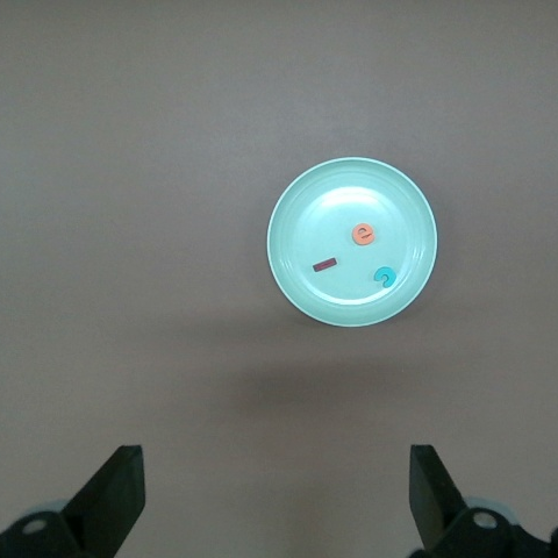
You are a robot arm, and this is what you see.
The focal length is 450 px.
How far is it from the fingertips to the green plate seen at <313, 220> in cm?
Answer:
40.1 cm
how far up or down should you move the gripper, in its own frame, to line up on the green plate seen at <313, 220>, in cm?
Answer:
up: 10.5 cm
